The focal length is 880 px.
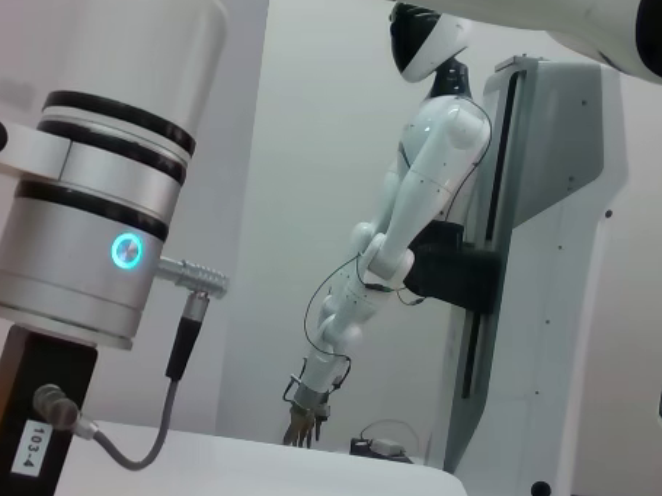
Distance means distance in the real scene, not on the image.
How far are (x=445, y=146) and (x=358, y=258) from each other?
0.305m

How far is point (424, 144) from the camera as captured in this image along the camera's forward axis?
1.862m

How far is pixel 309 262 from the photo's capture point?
258.4cm

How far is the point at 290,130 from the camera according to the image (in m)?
2.546

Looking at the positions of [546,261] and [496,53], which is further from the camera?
[496,53]

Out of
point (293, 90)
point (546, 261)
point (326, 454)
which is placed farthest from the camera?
point (293, 90)

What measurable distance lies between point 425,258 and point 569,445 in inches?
20.69

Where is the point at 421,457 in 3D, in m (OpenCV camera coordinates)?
(0.234, 0.547, 2.341)

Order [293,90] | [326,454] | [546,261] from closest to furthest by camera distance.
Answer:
1. [326,454]
2. [546,261]
3. [293,90]

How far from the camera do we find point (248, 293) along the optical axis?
258.6 centimetres

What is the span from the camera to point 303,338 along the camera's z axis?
102.85 inches

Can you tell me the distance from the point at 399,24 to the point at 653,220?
3.774 ft

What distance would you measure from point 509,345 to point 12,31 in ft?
4.761

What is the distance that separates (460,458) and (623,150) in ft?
2.498

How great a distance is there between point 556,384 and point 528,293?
21.4 centimetres

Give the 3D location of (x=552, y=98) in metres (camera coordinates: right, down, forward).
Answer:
(0.470, -0.320, 1.916)

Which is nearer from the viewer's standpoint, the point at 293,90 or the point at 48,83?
the point at 48,83

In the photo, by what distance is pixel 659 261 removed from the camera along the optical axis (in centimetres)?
274.7

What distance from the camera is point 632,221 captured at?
8.950 feet

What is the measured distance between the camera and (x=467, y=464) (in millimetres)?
1997

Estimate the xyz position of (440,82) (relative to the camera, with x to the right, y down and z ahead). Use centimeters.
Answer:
(24.2, -37.0, 198.1)

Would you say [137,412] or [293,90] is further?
[293,90]

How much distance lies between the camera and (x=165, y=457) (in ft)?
2.152
